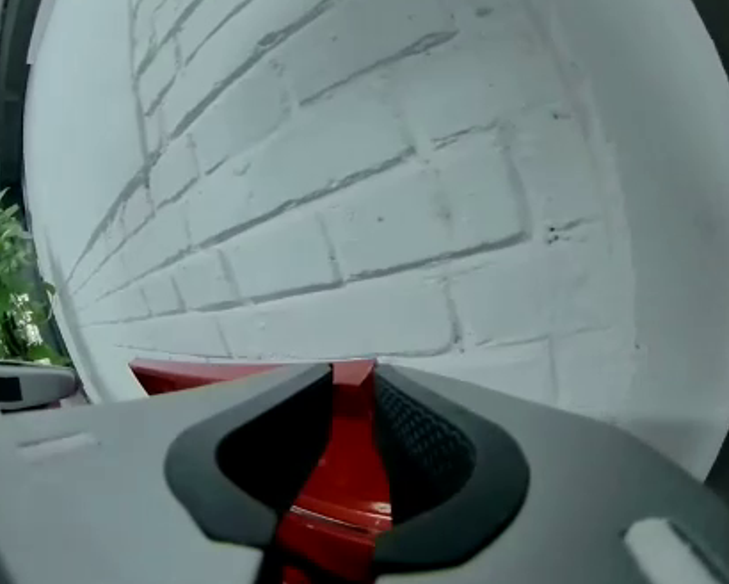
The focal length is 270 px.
What's the camera's distance to the surface at (594, 173)? 0.105 metres
What's the depth of the surface at (536, 105) in this frame? 0.103 metres
Quick one: depth of the surface at (226, 227)? 0.217 metres
What's the camera depth reading for the surface at (463, 346)? 0.170 metres
